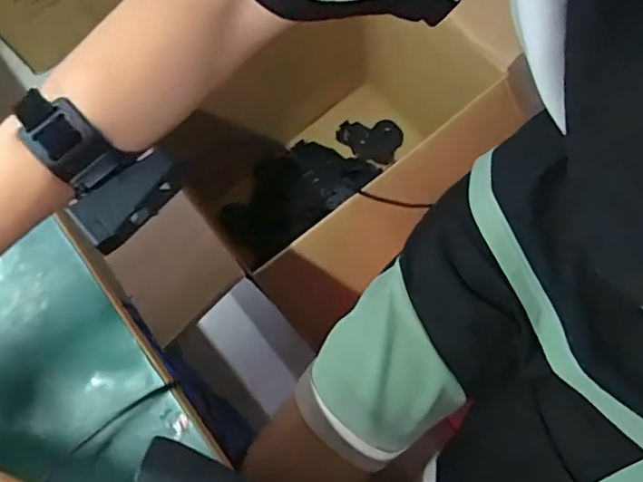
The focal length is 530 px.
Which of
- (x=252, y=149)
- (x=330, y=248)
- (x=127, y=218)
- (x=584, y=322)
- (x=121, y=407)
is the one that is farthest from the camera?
(x=252, y=149)

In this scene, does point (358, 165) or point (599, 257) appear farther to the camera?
point (358, 165)

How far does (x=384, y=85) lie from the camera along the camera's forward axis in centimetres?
127.3

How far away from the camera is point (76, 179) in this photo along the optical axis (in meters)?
0.329

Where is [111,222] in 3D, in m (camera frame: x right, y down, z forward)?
(-0.127, -0.011, 0.322)

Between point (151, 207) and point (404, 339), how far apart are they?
0.839ft

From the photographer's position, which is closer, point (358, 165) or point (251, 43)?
point (251, 43)

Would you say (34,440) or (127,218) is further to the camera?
(34,440)

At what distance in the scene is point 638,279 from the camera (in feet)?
1.487

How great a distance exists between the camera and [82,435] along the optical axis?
37.4cm

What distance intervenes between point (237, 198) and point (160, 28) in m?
0.864

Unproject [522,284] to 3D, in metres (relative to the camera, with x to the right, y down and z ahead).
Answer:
(0.186, 0.041, 0.492)

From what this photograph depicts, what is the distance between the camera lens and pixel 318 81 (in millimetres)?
1242

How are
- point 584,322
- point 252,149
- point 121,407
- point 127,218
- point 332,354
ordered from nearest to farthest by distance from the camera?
1. point 127,218
2. point 121,407
3. point 584,322
4. point 332,354
5. point 252,149

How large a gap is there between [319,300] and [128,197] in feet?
1.512

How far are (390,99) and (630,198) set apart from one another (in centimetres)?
86.9

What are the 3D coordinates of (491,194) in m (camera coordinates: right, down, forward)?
(0.158, -0.043, 0.497)

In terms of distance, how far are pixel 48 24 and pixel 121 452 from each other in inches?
52.16

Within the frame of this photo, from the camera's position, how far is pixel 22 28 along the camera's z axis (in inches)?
52.45

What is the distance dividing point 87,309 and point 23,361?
0.060m

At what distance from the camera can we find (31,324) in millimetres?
407

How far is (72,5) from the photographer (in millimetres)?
1327

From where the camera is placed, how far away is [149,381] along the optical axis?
377mm
